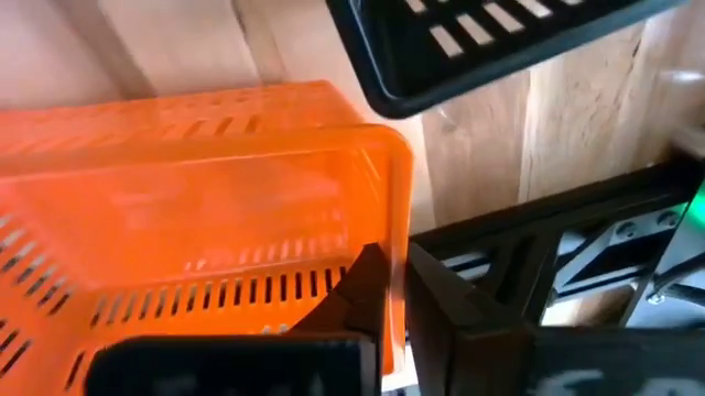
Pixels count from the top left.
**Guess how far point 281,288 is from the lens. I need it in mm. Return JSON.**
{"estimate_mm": 163}

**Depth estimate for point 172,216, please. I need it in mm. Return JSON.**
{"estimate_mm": 151}

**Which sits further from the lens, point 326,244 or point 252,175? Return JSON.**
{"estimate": "point 326,244"}

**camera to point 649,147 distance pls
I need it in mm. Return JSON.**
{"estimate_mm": 174}

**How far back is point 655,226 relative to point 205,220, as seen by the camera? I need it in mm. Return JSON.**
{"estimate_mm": 26}

